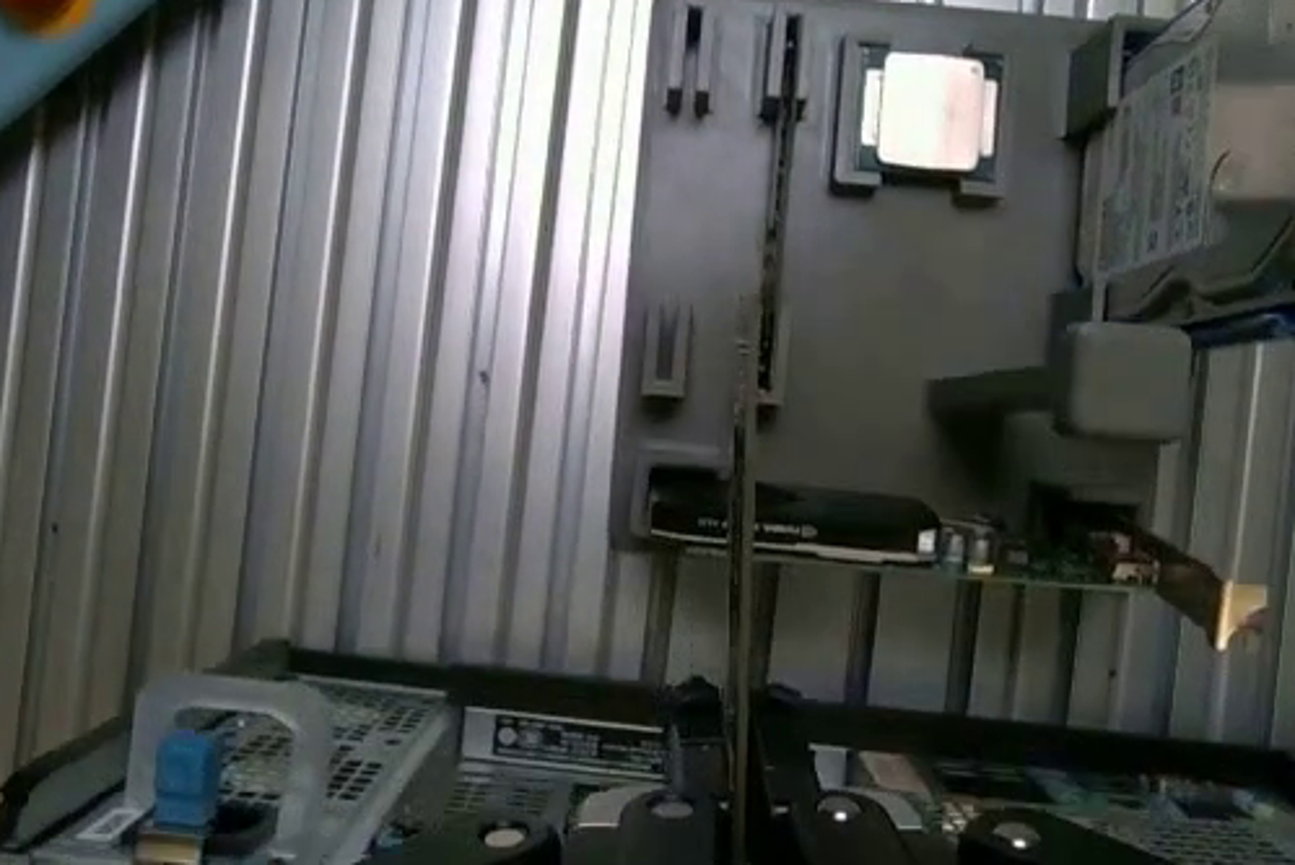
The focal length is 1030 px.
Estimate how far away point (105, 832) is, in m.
0.242
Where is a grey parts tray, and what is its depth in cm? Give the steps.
Location: (919, 276)
Opposite edges: (630, 261), (1049, 299)
Apparent size = sqrt((1049 - 630)**2 + (299 - 261)**2) = 421 px
True size ~ 15.8 cm
Depth = focal length * true size / apparent size = 1030 * 15.8 / 421 = 38.7 cm
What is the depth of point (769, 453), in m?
0.382
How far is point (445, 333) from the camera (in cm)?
39.3
